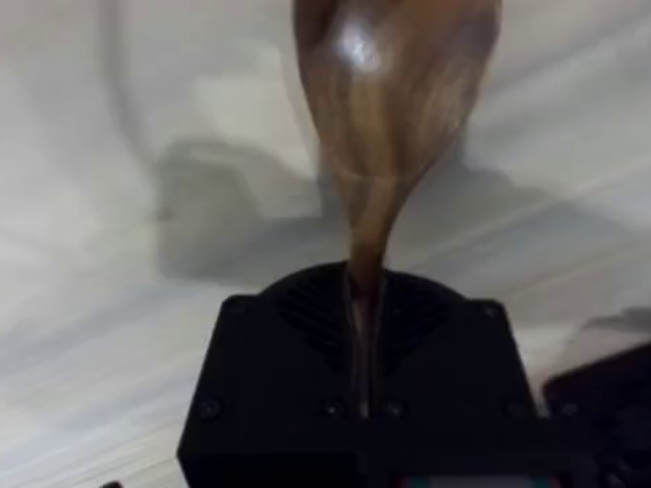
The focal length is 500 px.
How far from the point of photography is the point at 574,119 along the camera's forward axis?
201 mm

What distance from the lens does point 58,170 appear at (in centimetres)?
21.6

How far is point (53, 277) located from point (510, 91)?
221 mm

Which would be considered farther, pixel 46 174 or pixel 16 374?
pixel 16 374

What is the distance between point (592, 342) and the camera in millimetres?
255

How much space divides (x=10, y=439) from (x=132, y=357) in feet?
0.320

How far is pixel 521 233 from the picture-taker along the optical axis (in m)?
0.227

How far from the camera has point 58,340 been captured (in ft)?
0.853

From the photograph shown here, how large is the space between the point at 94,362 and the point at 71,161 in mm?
110

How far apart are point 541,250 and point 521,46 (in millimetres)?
94

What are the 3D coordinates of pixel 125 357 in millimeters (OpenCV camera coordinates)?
(-103, 58, 264)

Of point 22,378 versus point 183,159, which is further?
point 22,378

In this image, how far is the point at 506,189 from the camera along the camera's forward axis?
216mm

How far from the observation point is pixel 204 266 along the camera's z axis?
23.8 centimetres

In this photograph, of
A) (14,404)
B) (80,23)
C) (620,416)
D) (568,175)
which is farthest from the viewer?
(14,404)

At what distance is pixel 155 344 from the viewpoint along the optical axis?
261 mm

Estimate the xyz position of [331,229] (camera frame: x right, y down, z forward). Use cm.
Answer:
(0.3, -0.7, 22.8)
